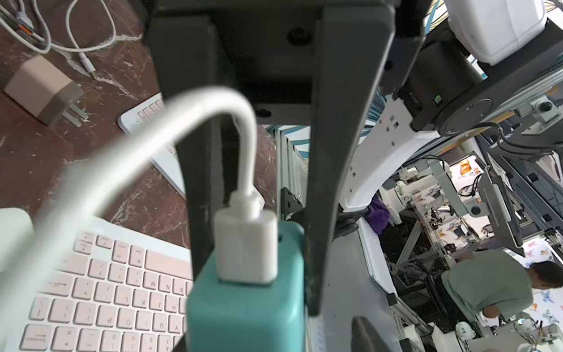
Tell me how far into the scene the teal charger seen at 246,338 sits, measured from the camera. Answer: 6.5 centimeters
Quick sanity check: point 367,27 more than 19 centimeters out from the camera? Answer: no
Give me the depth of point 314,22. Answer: 8.6 centimeters
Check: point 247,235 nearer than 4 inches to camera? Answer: yes
